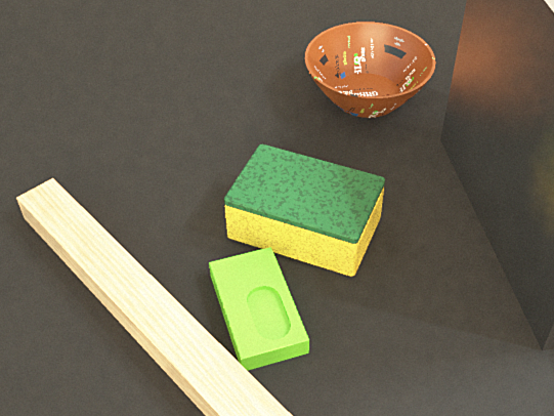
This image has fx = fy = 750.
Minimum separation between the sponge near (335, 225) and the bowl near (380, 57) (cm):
6.9 centimeters
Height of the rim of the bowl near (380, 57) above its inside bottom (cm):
3.2 centimeters
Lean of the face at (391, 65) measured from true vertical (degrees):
36°
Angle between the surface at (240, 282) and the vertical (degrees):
90°
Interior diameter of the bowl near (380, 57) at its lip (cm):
9.1 centimeters
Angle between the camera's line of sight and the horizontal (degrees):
46°
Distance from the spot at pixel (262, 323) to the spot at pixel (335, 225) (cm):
7.0 centimeters
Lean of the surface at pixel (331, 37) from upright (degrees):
25°
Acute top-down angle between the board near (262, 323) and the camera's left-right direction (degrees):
73°
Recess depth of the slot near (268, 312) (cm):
0.3 centimeters
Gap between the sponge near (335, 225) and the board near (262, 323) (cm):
0.5 centimeters
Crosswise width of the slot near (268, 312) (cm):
1.9 centimeters
